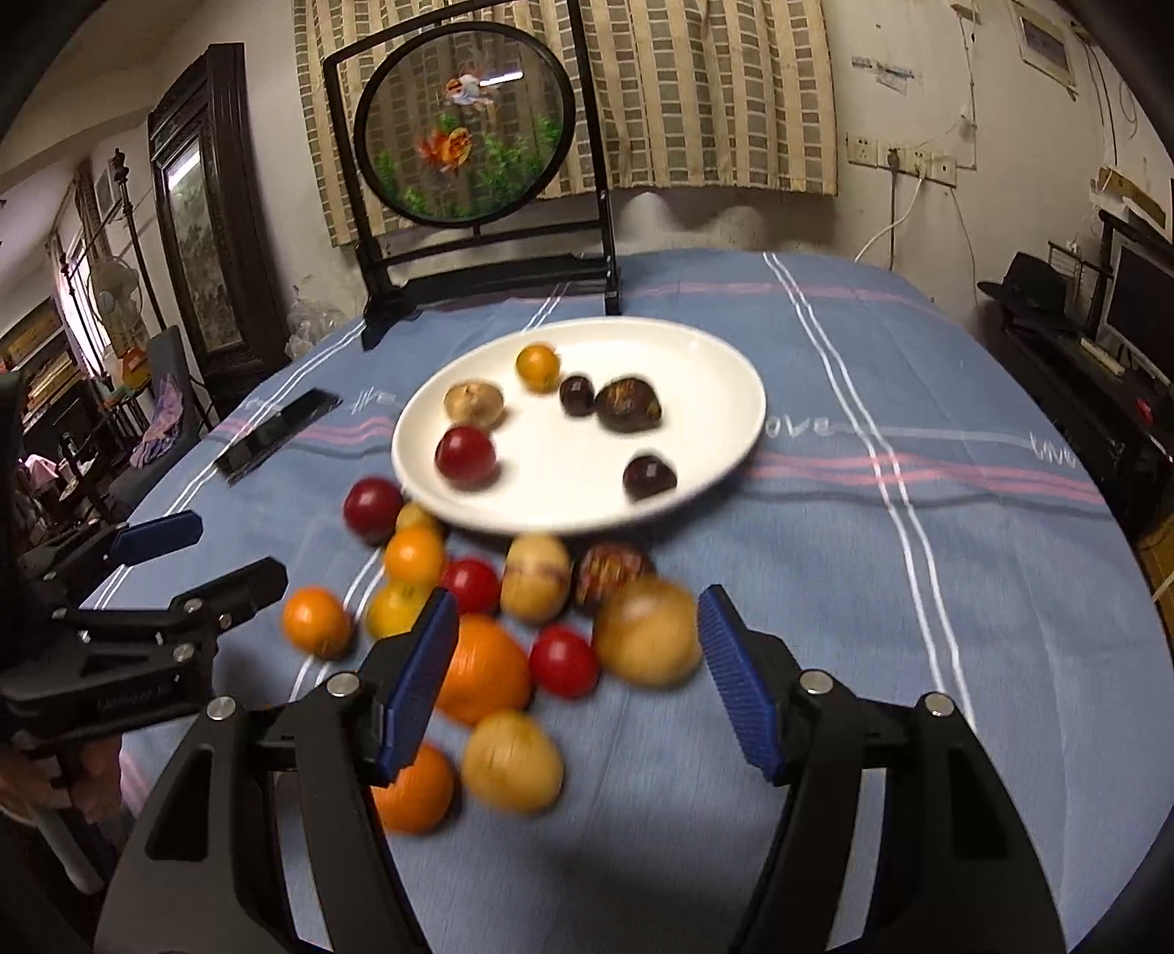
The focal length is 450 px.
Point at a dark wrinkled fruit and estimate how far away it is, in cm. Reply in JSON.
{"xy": [625, 405], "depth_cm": 29.1}
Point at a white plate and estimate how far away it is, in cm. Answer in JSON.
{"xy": [564, 465], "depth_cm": 28.8}
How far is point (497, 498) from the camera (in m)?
0.27
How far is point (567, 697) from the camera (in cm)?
16.5
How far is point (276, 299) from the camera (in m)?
1.31
